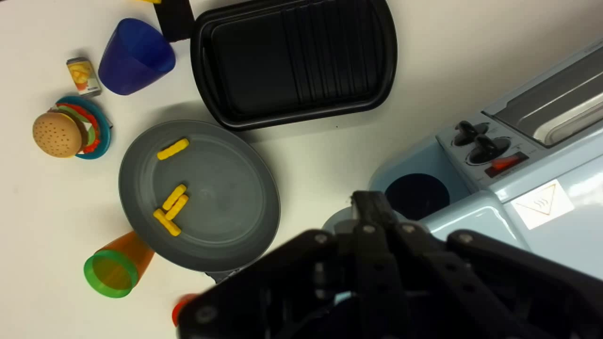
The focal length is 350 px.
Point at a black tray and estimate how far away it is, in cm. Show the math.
Position in the image: (292, 61)
Edges: (193, 74), (396, 41)
Apparent span = √((396 − 193)² + (74 − 41)²) = 206 px
Actual span ≈ 26.6 cm
Distance from the camera = focal length × actual span ÷ apparent span = 350 × 26.6 ÷ 206 = 45.2 cm
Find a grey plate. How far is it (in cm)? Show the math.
Position in the image: (226, 188)
Edges: (126, 150), (272, 241)
Apparent span = √((272 − 126)² + (241 − 150)²) = 172 px
Actual span ≈ 26.1 cm
Distance from the camera = focal length × actual span ÷ apparent span = 350 × 26.1 ÷ 172 = 53.1 cm
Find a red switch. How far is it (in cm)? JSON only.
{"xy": [505, 163], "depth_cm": 29.7}
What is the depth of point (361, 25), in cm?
43.8
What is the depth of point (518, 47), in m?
0.428
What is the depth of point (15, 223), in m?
0.648
